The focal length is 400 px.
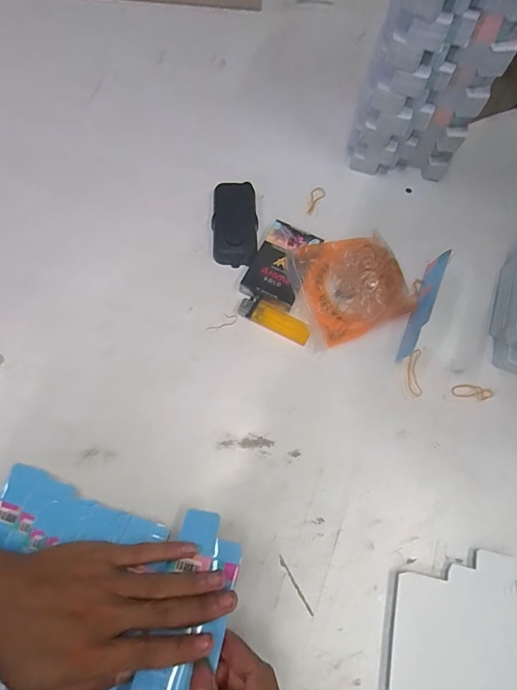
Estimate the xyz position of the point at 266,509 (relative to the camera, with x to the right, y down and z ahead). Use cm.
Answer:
(0.7, 15.1, 36.7)

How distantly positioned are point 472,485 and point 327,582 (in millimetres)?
170

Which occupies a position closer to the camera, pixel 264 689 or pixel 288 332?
pixel 264 689

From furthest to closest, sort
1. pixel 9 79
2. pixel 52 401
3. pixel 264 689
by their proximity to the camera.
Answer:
pixel 9 79
pixel 52 401
pixel 264 689

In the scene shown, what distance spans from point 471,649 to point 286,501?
0.187m

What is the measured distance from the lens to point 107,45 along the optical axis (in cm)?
57.9

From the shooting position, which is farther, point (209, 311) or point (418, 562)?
point (209, 311)

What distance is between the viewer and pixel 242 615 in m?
0.334

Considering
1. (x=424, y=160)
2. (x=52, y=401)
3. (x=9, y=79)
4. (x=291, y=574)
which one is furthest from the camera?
(x=9, y=79)

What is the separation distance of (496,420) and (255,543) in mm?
272

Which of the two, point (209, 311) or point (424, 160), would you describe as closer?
point (209, 311)

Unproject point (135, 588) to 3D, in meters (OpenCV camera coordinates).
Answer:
(-0.090, 0.179, 0.295)

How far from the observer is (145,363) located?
0.416 metres

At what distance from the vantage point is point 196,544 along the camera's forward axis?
12.69 inches

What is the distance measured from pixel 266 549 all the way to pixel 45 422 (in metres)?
0.238

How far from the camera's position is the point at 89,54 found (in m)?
0.576

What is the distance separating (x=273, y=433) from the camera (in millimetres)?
391

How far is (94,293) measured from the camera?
0.442m

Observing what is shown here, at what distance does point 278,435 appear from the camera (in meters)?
0.390

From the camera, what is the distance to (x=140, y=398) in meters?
0.402

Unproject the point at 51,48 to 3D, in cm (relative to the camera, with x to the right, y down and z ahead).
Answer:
(-30.2, -43.1, 58.0)

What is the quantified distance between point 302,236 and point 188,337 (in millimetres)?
173

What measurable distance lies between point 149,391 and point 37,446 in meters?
0.112
